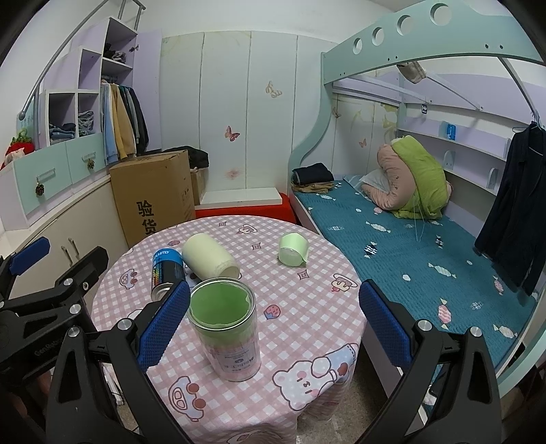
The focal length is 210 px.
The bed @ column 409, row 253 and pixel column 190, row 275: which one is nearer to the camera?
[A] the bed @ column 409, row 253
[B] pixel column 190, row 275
[B] pixel column 190, row 275
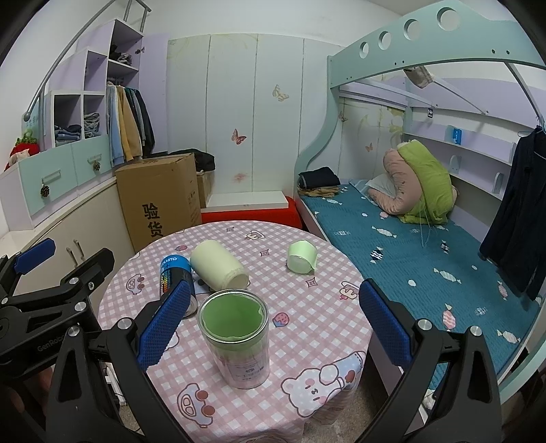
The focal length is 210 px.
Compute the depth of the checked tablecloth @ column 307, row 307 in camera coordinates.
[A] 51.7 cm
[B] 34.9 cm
[B] 34.9 cm
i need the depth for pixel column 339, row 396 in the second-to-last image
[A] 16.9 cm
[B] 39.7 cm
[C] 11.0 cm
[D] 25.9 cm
[D] 25.9 cm
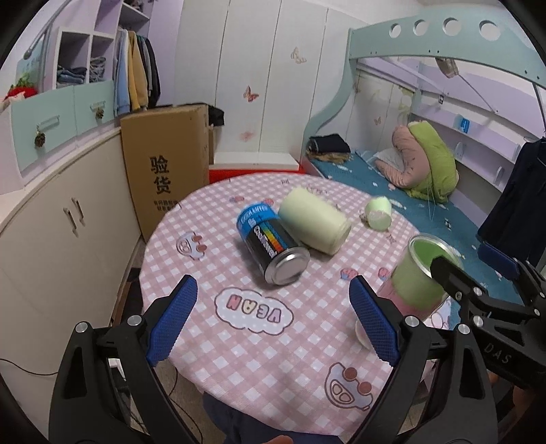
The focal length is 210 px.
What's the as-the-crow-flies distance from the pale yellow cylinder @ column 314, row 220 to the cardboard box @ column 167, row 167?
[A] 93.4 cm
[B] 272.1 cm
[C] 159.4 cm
[A] 93.4 cm
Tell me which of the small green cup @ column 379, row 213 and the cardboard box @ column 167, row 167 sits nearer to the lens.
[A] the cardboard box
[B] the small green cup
[B] the small green cup
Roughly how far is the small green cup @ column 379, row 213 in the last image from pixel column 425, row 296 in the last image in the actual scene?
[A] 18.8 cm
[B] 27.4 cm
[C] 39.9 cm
[B] 27.4 cm
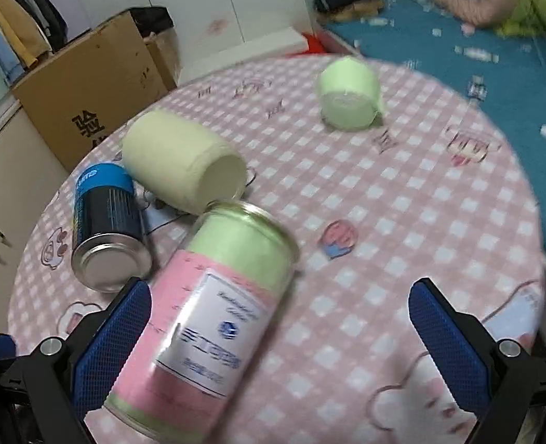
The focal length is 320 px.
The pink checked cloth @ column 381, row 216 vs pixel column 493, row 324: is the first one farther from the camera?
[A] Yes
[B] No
[A] Yes
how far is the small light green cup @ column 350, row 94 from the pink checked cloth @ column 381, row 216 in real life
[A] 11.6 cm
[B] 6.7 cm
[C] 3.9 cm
[A] 11.6 cm
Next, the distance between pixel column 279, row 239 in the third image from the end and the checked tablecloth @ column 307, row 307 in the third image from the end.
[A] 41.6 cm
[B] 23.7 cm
[B] 23.7 cm
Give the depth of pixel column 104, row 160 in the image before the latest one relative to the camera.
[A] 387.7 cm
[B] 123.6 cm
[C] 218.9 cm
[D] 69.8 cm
[D] 69.8 cm
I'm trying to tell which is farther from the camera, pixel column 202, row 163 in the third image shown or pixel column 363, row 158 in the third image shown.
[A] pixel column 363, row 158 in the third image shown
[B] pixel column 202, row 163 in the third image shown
[A] pixel column 363, row 158 in the third image shown
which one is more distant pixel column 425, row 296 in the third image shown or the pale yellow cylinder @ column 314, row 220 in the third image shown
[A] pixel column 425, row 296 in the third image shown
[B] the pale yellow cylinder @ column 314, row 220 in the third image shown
[B] the pale yellow cylinder @ column 314, row 220 in the third image shown
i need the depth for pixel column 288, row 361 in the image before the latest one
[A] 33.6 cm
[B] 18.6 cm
[B] 18.6 cm
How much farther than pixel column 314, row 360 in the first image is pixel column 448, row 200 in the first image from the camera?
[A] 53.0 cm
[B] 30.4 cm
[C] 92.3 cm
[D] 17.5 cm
[C] 92.3 cm
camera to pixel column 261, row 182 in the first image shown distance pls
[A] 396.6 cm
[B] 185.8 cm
[B] 185.8 cm
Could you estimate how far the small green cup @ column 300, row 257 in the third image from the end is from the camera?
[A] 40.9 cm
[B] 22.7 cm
[A] 40.9 cm
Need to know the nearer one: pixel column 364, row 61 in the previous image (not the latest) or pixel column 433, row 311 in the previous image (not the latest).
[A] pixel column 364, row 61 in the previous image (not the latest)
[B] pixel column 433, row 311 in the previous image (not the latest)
[B] pixel column 433, row 311 in the previous image (not the latest)
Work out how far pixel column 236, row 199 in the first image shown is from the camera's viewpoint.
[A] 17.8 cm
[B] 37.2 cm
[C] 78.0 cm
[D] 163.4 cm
[D] 163.4 cm
